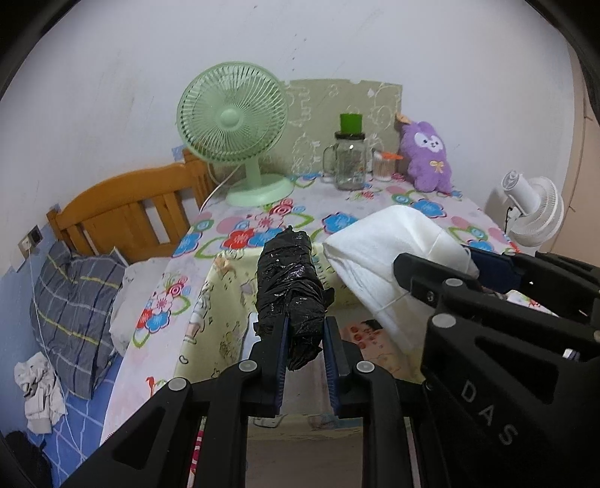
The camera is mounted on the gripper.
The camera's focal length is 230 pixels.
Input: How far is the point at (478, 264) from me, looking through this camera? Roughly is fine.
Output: Approximately 10 cm
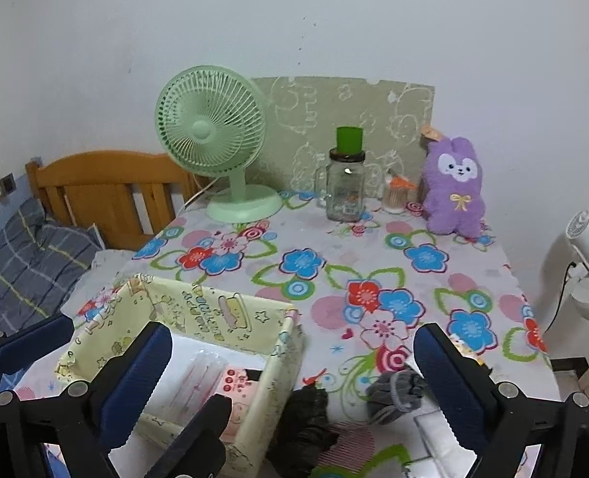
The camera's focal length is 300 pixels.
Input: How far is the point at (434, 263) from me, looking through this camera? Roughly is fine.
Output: Approximately 48 cm
